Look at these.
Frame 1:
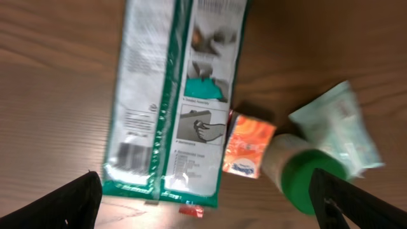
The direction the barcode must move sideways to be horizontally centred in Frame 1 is right.
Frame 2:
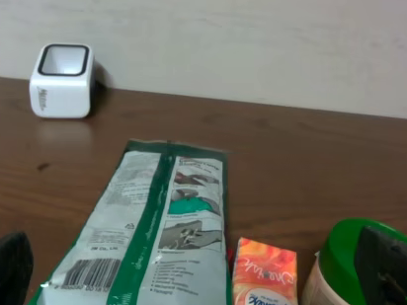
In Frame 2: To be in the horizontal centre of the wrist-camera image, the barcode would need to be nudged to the right.
